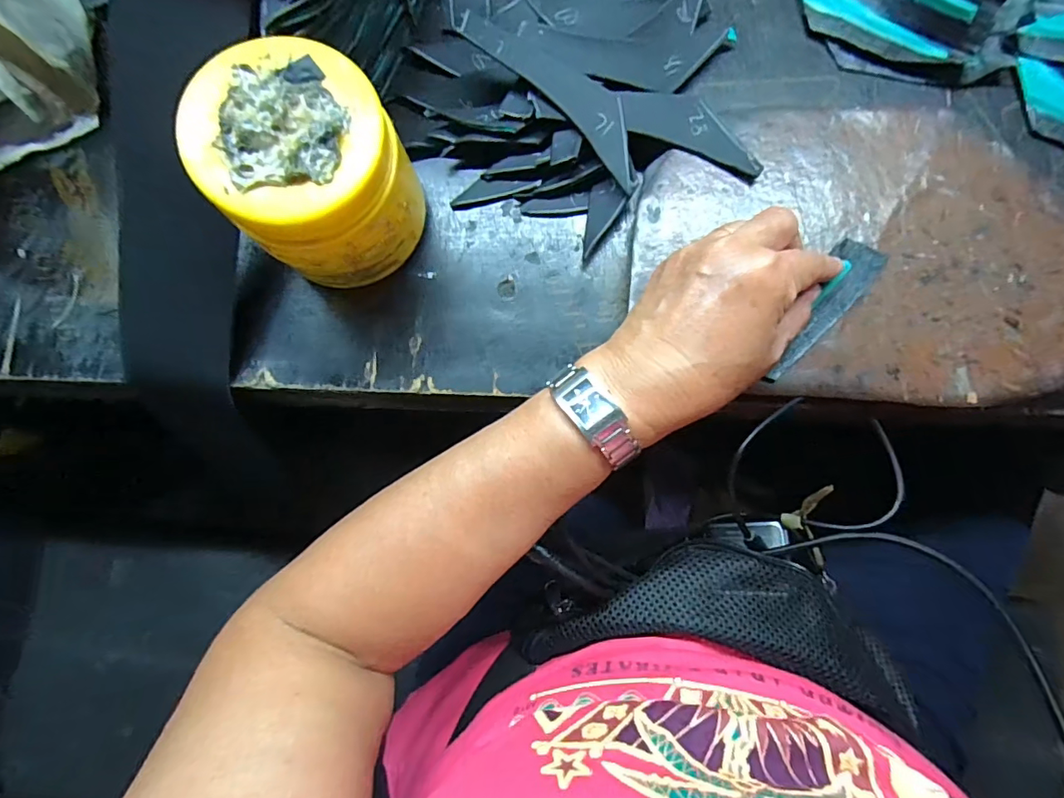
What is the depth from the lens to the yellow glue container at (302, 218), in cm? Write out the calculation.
Edges: (210, 58), (410, 256)
Physical span across the line of sight ~ 15.2 cm
Span in the image = sqrt((410 - 210)**2 + (256 - 58)**2) = 281 px
Focal length ~ 510 px
Distance = focal length * physical span / span in the image = 510 * 15.2 / 281 = 27.6 cm
